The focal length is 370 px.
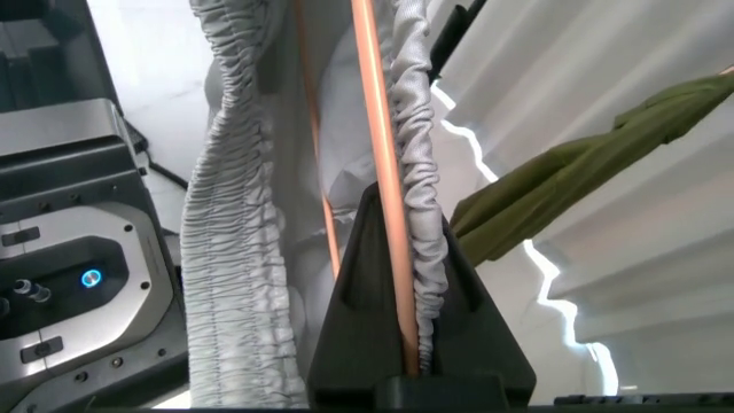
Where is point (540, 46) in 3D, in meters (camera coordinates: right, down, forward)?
(0.602, -0.551, 1.270)

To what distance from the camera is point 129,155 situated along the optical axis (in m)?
0.393

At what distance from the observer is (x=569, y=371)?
1.285m

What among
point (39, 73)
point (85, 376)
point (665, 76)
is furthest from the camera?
point (665, 76)

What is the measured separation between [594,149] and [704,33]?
70.6cm

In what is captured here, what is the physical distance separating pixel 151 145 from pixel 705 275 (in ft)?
5.469

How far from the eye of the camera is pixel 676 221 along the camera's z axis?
1.030 meters

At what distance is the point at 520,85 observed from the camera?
138.3 centimetres

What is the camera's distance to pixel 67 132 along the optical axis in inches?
14.41

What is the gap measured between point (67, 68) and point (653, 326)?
5.051 feet

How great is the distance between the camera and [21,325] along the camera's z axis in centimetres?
31.0

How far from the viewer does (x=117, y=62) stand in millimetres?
1247

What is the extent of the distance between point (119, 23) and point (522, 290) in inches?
69.77

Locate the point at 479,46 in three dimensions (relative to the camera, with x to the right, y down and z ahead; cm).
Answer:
(45.1, -63.4, 146.4)

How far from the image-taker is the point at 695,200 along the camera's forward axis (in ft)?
3.208

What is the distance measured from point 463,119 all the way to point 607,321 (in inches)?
37.23

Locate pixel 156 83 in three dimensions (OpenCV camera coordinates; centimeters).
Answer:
(-72.4, -42.3, 126.2)

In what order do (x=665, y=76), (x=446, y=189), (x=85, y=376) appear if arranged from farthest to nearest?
(x=446, y=189) → (x=665, y=76) → (x=85, y=376)

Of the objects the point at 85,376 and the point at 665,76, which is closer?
the point at 85,376

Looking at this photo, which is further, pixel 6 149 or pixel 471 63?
pixel 471 63

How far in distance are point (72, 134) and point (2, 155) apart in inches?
2.27

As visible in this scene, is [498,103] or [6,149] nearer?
[6,149]

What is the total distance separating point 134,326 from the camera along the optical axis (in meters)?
0.324
